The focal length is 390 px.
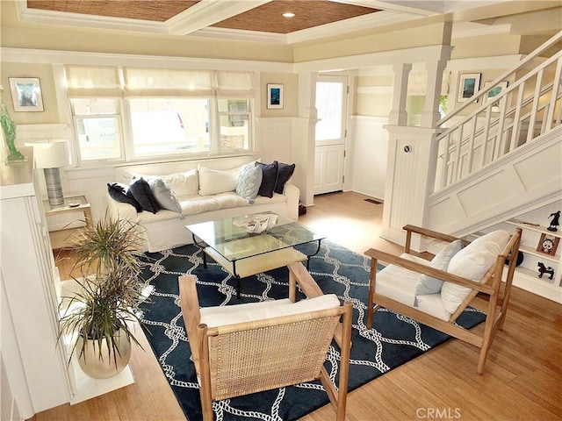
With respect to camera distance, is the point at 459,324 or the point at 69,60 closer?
the point at 459,324

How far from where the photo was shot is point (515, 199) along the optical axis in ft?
11.2

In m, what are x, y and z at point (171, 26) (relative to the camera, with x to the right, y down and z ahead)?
(-1.16, -1.95, 4.14)

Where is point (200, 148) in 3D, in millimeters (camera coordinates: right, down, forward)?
(-1117, -861, 5438)

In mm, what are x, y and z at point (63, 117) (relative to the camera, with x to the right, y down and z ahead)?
(-2394, -1030, 4309)

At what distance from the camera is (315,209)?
6.02m

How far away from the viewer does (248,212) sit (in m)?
4.82

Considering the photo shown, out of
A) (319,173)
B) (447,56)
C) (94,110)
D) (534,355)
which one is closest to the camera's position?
(534,355)

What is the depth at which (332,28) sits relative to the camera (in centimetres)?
415

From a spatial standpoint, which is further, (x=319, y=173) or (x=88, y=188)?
(x=319, y=173)

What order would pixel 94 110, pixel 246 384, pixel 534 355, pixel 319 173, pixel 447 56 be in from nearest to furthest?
pixel 246 384
pixel 534 355
pixel 447 56
pixel 94 110
pixel 319 173

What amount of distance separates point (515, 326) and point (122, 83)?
15.2ft

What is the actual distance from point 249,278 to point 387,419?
1.87m

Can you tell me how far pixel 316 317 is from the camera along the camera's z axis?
1.71m

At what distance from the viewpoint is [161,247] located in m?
4.33

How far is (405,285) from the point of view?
276cm

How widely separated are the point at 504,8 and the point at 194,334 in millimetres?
3179

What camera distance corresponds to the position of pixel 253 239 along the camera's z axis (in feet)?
12.1

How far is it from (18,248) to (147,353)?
1168 mm

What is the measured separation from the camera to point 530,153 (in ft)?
10.6

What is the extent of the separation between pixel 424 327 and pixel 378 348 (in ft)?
1.60

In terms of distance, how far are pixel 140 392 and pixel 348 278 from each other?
2082mm
